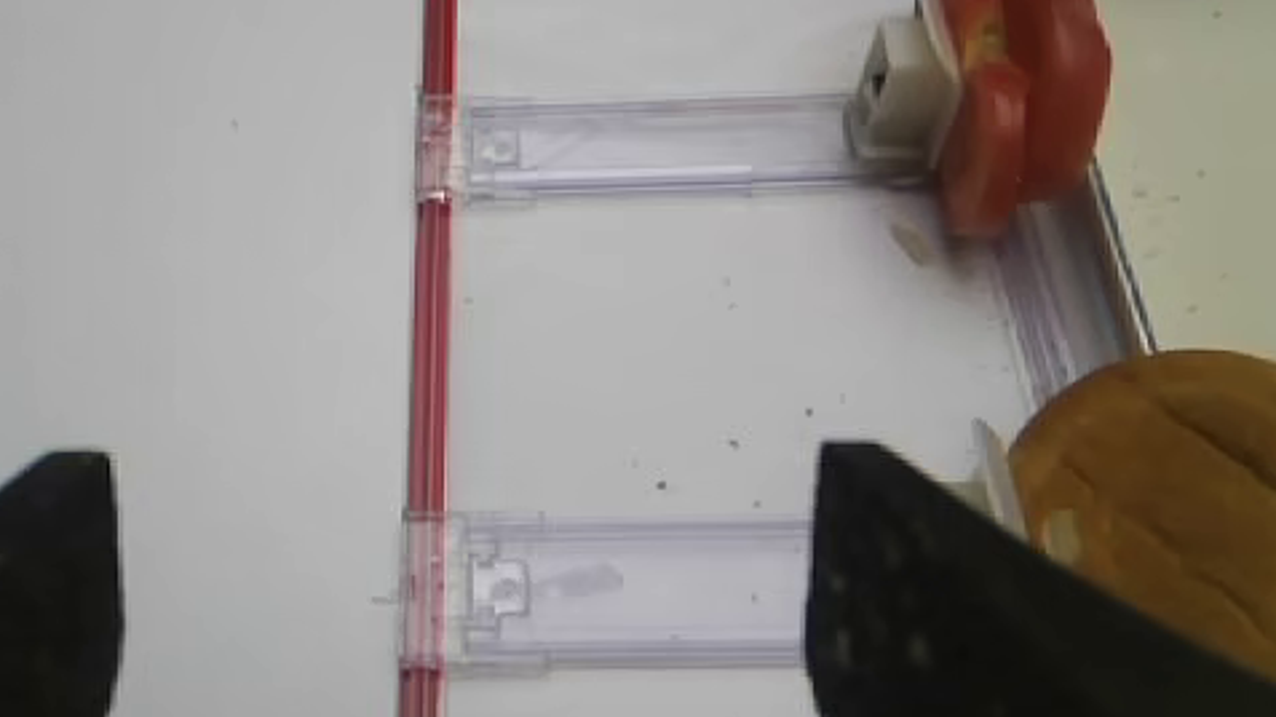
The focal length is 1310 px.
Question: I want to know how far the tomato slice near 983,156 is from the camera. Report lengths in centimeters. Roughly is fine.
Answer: That's 34 cm.

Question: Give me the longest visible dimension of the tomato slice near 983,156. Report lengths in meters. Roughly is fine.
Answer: It comes to about 0.05 m.

